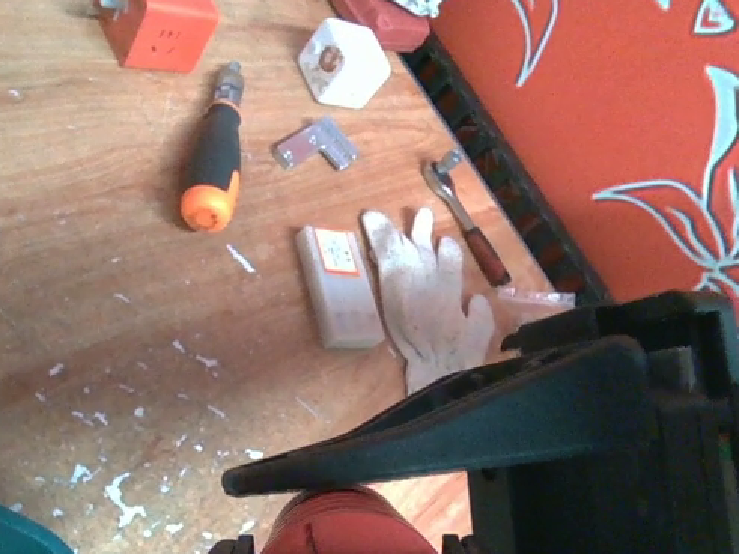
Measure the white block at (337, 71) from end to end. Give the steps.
Real size: about 8.1 cm
Opposite edges: (315, 97), (371, 32)
Apparent size = sqrt((371 - 315)^2 + (97 - 32)^2) = 86 px
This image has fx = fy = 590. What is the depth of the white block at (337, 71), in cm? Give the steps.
Distance = focal length * real size / apparent size = 590 * 8.1 / 86 = 55.6 cm
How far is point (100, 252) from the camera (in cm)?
36.0
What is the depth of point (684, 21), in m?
0.588
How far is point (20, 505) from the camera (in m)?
0.280
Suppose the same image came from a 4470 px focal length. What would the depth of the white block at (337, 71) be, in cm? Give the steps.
Distance = focal length * real size / apparent size = 4470 * 8.1 / 86 = 421.0 cm
